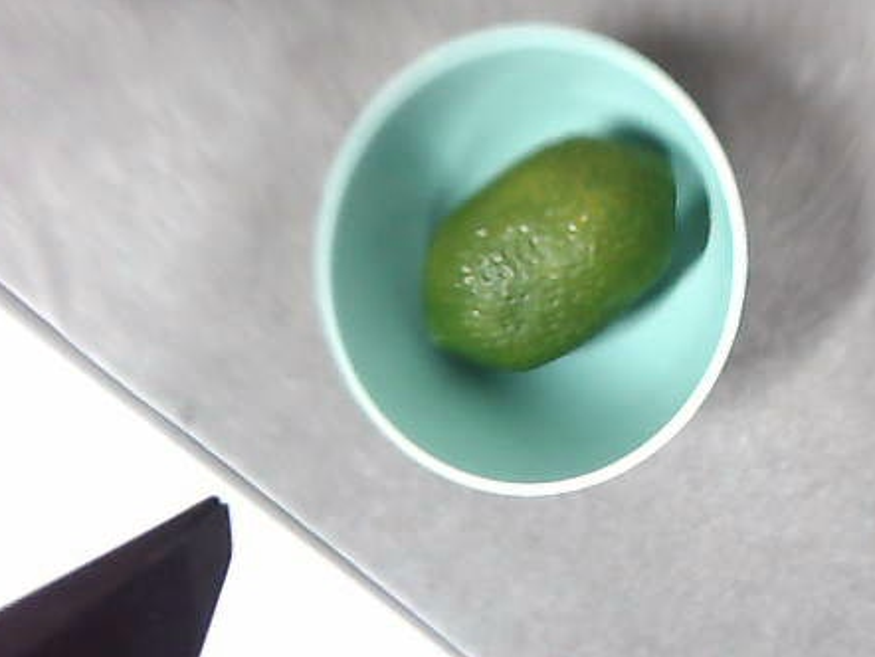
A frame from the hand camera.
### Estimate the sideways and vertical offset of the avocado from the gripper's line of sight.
Left: 0.003 meters, then up: 0.001 meters.

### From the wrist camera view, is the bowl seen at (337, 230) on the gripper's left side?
Yep.

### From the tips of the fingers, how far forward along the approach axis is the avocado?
0.123 meters.

